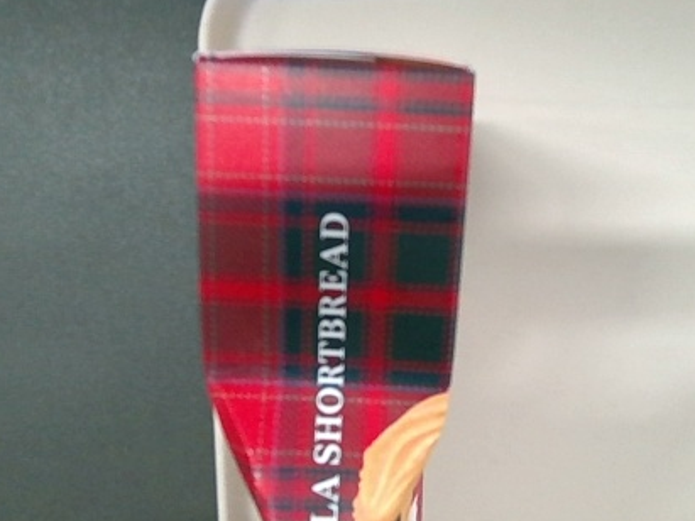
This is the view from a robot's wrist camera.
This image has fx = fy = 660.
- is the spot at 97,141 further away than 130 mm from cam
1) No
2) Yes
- 2)
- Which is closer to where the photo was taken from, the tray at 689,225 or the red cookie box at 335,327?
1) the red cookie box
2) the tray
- 1)
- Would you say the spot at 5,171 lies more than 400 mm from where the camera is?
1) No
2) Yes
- 1)
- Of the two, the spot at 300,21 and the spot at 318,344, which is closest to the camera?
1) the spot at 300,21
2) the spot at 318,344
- 2)
